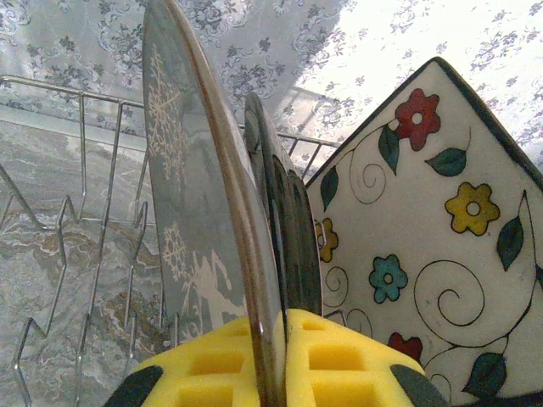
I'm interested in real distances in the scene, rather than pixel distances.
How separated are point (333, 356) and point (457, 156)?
0.20 meters

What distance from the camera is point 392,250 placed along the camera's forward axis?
259 millimetres

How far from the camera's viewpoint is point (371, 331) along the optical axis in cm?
26.0

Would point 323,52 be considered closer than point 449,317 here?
No

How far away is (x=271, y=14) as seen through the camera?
0.30 m

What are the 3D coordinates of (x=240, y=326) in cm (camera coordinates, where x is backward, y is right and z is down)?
(-8.2, -0.8, 3.0)

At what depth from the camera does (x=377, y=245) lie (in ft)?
0.90

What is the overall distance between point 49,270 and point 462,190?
1.042 ft

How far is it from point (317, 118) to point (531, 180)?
0.862 ft

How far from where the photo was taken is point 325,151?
0.46 meters

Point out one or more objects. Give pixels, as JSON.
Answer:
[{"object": "deer plate", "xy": [191, 212]}]

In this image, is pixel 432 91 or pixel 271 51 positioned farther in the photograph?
pixel 271 51

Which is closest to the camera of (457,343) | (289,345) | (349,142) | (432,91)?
(289,345)

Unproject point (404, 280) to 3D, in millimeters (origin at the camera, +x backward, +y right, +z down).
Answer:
(-244, 97, 56)

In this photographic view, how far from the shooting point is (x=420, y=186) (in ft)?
0.81

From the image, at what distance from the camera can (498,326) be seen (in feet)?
0.60

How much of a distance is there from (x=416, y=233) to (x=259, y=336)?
211 millimetres

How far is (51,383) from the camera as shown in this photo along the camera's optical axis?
0.753 ft
